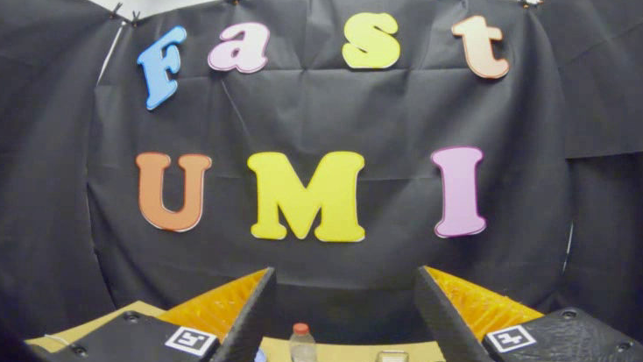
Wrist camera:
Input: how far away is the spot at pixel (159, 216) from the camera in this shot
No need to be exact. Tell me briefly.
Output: In this image, the depth of the spot at pixel (159, 216) is roughly 904 millimeters.
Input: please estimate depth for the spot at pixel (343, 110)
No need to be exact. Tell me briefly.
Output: The camera sees the spot at pixel (343, 110) at a depth of 840 millimeters.
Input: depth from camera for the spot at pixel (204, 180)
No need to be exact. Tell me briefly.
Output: Measured from the camera, the spot at pixel (204, 180) is 909 millimeters away.
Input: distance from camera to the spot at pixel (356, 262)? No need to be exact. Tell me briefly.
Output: The distance from the camera to the spot at pixel (356, 262) is 833 millimeters.
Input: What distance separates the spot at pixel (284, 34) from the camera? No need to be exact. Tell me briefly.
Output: In camera coordinates, the spot at pixel (284, 34) has a depth of 875 millimeters.
